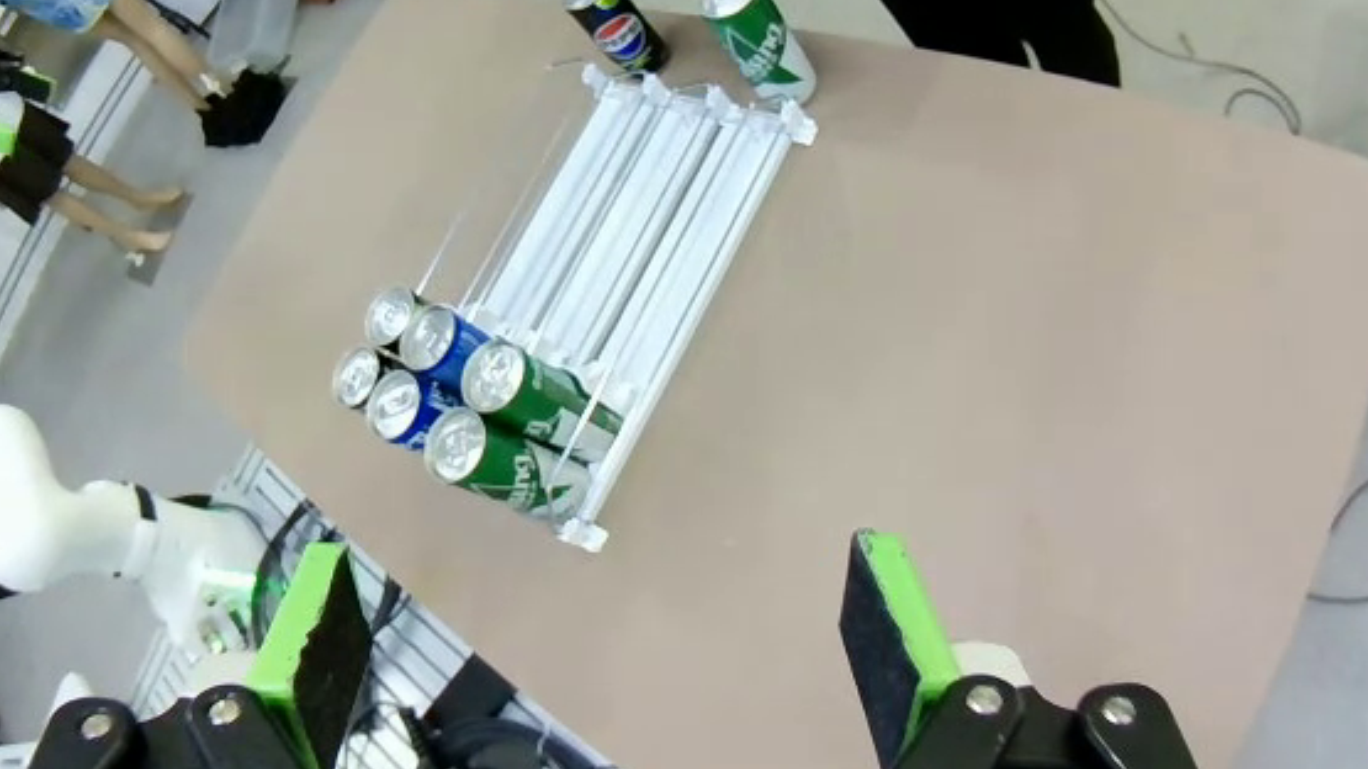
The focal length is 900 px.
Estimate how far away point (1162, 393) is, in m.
0.490
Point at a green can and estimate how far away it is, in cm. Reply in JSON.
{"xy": [738, 6], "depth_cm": 63.3}
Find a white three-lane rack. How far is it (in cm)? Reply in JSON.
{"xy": [607, 262], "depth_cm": 75.7}
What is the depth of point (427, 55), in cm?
105.8
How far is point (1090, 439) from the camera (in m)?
0.504
